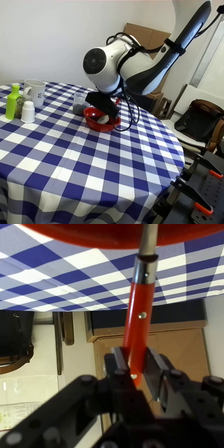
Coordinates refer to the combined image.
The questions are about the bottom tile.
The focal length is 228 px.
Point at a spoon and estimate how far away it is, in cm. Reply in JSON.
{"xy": [139, 306], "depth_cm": 13.7}
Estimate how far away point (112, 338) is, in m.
1.10
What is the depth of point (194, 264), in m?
0.34
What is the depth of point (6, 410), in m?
3.19
